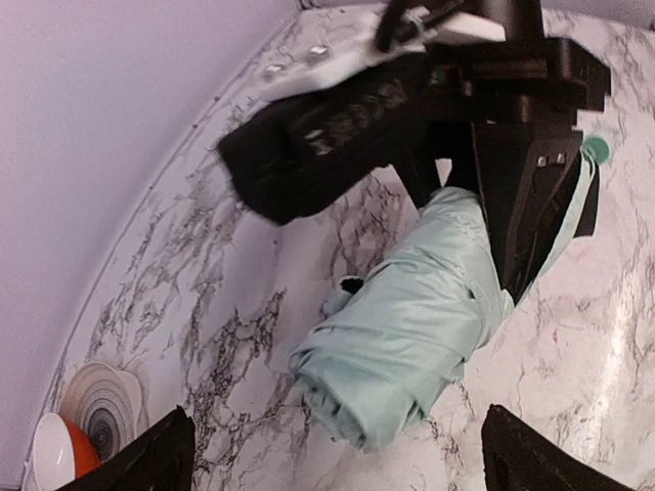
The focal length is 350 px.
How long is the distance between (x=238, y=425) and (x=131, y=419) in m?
0.144

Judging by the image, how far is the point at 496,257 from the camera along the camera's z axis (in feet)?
0.418

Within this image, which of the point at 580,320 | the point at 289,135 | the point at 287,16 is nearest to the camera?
the point at 289,135

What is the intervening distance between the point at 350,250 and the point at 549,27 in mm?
454

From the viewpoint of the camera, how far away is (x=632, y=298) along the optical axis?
8.11 inches

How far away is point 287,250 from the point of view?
0.345 metres

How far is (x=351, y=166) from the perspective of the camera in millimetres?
80

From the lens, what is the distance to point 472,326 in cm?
11.2

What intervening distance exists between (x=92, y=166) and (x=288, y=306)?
38.8 cm

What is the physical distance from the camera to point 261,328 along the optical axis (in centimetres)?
31.4

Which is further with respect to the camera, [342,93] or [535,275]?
[535,275]

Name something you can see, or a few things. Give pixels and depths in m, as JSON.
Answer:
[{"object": "folded umbrella", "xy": [410, 328], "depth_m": 0.104}]

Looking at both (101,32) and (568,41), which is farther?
(101,32)

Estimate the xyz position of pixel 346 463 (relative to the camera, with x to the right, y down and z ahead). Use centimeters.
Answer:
(1.0, 16.4, 23.5)

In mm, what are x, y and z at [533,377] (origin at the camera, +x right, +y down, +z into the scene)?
(148, 93, 215)

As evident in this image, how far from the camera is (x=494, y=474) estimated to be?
0.259ft

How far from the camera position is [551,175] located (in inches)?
4.94

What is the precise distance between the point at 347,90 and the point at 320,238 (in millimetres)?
264
